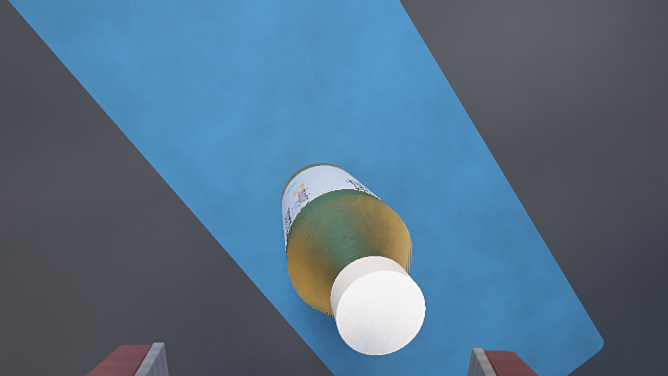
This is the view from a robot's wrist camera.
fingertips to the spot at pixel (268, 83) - 0.038 m to the left, 0.044 m up, 0.206 m forward
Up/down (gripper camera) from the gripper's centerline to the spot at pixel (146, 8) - up
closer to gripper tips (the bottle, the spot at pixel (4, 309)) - the bottle
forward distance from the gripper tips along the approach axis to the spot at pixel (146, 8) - 0.202 m
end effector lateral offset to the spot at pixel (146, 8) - 0.111 m to the left
